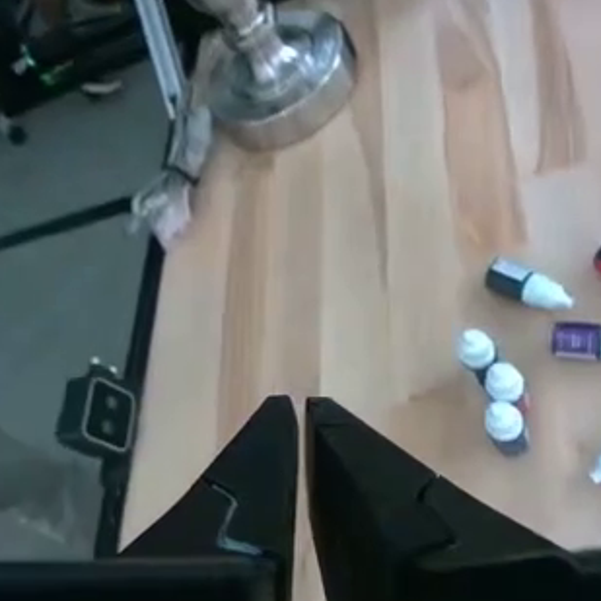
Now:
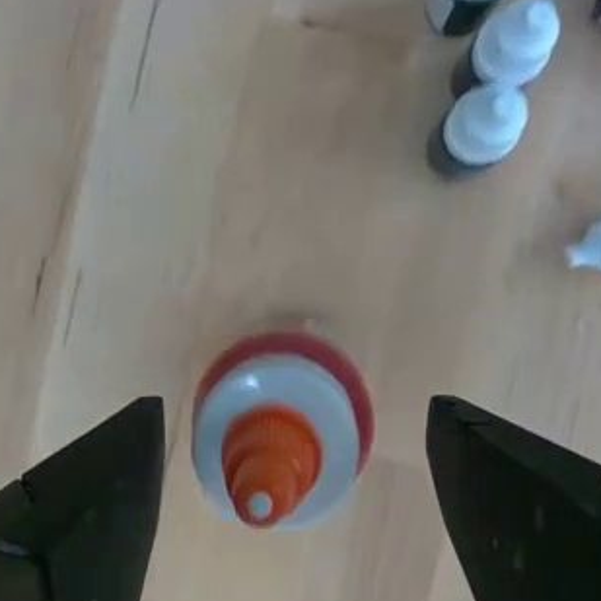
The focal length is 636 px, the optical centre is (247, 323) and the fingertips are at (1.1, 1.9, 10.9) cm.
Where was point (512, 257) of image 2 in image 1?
[564, 489]
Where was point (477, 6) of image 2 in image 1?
[483, 370]
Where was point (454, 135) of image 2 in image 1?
[490, 429]
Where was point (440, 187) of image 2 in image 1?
[509, 461]
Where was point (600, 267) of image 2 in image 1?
out of view
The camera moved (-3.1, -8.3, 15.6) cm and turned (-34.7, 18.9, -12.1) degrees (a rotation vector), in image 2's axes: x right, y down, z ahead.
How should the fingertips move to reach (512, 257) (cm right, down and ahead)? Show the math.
Match in image 1: (564, 489)
Lens distortion: small
With the camera's turn undone = (564, 489) rotated by (34.7, -18.9, 12.1) degrees = (332, 131)
Parallax in x = 332 - 512 = -180 px
Pixels from centre = 332 - 247 = 85 px
Depth = (focal length * move right - pixels from centre * move ahead) / parallax = (636 * (-3.1) - 85 * 15.6) / (-180) = (-1971.6 - 1326) / (-180) = -3297.6 / (-180) = 18.3 cm
Right of the camera = (x - centre x) * depth / focal length = (512 - 247) * 18.3 / 636 = 7.6 cm
Down from the camera = (y - centre y) * depth / focal length = (257 - 323) * 18.3 / 636 = -1.9 cm
From the fingertips = (right, down, depth) - fingertips = (7.6, -1.9, 18.3) - (1.1, 1.9, 10.9) = (6.5, -3.8, 7.4) cm
Between the fingers? no
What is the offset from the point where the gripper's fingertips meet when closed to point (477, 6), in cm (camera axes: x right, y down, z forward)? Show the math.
Match in image 1: (483, 370)
Lens distortion: small
With the camera's turn undone = (483, 370) rotated by (34.7, -18.9, 12.1) degrees = (302, -8)
Parallax in x = 302 - 477 = -175 px
Pixels from centre = 302 - 247 = 55 px
Depth = (focal length * move right - pixels from centre * move ahead) / parallax = (636 * (-3.1) - 55 * 15.6) / (-175) = (-1971.6 - 858) / (-175) = -2829.6 / (-175) = 16.2 cm
Right of the camera = (x - centre x) * depth / focal length = (477 - 247) * 16.2 / 636 = 5.9 cm
Down from the camera = (y - centre y) * depth / focal length = (6 - 323) * 16.2 / 636 = -8.1 cm
From the fingertips = (right, down, depth) - fingertips = (5.9, -8.1, 16.2) - (1.1, 1.9, 10.9) = (4.8, -10.0, 5.3) cm
Between the fingers? no
